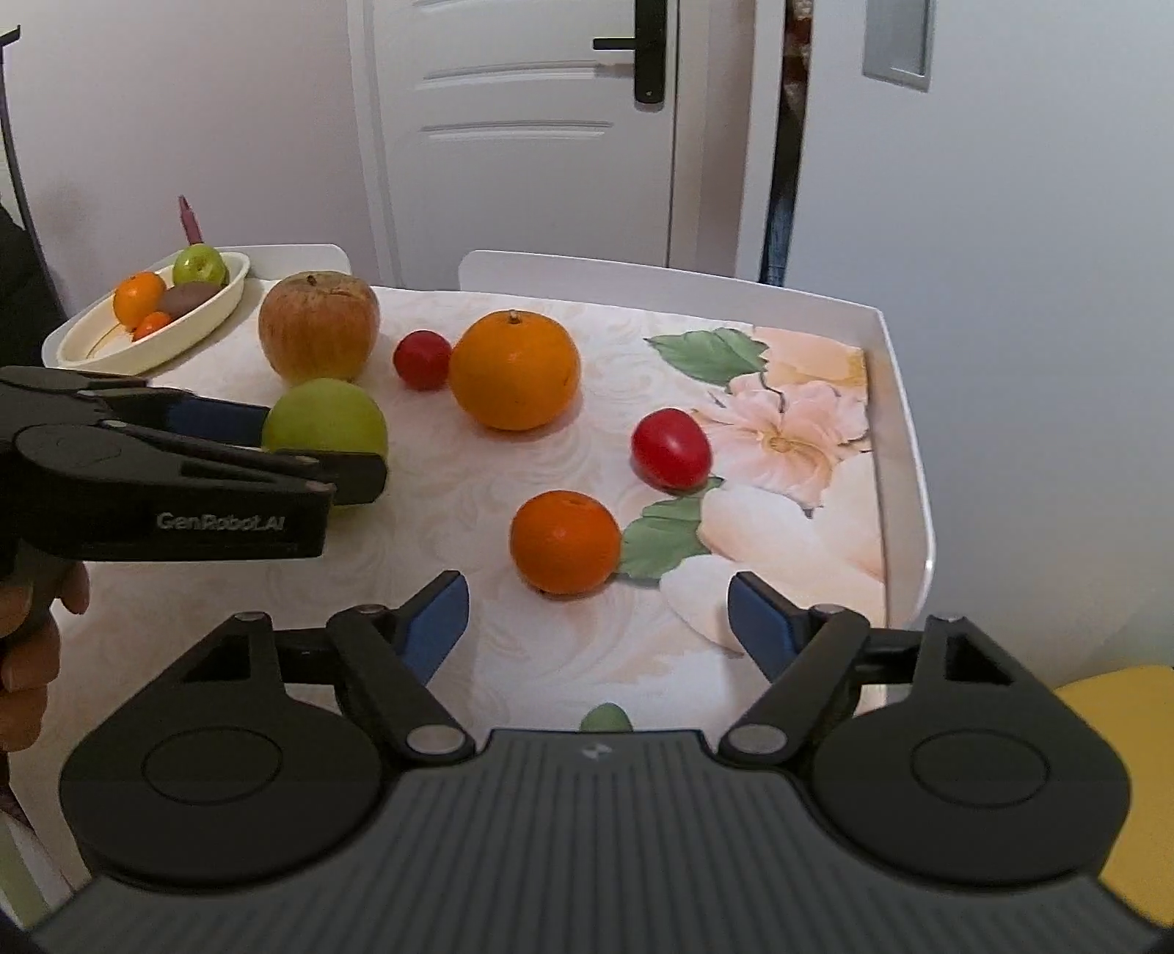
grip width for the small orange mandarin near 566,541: 1.4 inches.
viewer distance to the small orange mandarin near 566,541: 6.7 inches.
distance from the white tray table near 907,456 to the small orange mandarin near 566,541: 5.2 inches.
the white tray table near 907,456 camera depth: 7.4 inches.
